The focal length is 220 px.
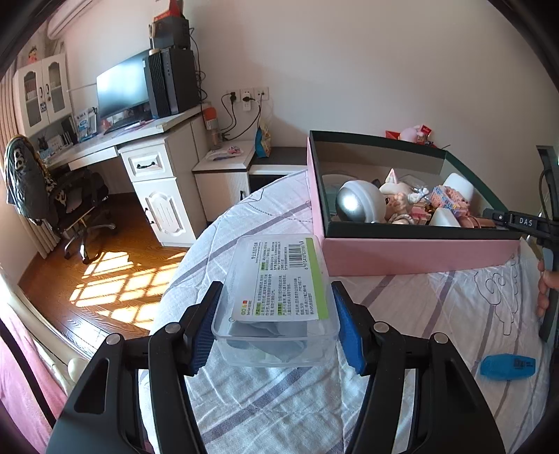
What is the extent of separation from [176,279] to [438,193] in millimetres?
303

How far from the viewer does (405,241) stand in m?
0.149

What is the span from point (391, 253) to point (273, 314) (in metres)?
0.121

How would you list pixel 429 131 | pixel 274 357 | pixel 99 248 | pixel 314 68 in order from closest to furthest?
pixel 274 357 < pixel 314 68 < pixel 429 131 < pixel 99 248

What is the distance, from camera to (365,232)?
0.150m

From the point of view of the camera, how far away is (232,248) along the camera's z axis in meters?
0.207

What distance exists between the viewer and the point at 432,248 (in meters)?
0.152

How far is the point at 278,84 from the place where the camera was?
1.031 meters

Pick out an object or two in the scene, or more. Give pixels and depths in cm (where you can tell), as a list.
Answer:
- clear plastic container (276,304)
- pink storage box (412,255): 15.9 cm

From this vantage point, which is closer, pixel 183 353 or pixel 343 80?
pixel 183 353

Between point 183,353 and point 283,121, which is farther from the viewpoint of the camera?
point 283,121

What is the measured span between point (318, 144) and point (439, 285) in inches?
10.71

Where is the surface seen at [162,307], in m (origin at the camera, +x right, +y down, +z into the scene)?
(-0.098, 0.068, 0.160)

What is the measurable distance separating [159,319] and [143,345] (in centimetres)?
10.4

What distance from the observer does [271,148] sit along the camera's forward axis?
4.145ft

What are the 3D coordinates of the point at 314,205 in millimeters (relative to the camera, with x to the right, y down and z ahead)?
(41, -26, 222)

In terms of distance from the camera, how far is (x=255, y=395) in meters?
0.107

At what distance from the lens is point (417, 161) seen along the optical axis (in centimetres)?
32.1
